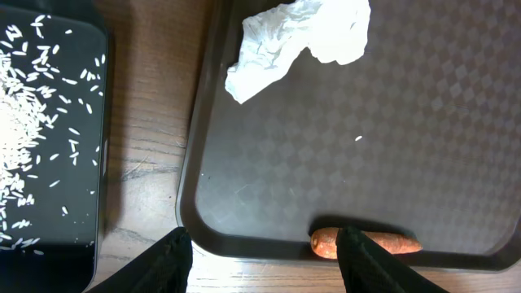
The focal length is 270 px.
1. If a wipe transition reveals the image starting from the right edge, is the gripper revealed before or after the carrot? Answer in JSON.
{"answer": "after"}
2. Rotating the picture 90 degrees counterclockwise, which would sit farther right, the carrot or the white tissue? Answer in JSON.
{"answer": "the carrot"}
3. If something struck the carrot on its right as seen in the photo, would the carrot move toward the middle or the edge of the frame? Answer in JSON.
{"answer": "the middle"}
